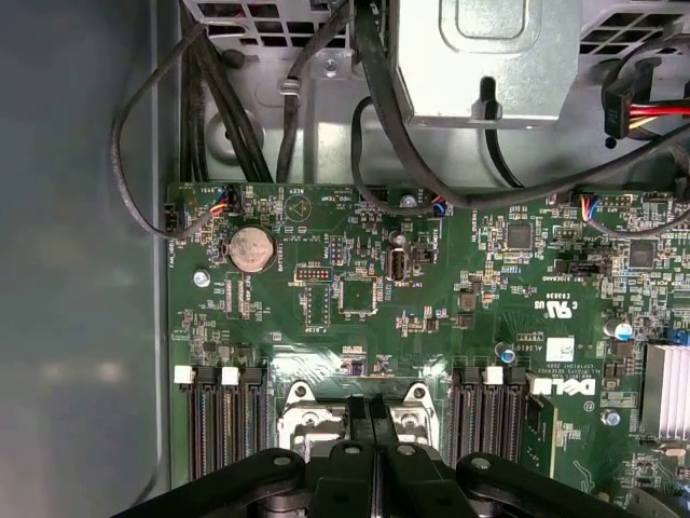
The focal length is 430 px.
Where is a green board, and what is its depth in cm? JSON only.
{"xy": [325, 318], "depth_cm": 19.9}
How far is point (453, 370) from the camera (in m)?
0.201
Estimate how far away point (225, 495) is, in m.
0.089
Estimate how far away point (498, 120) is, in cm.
11.5
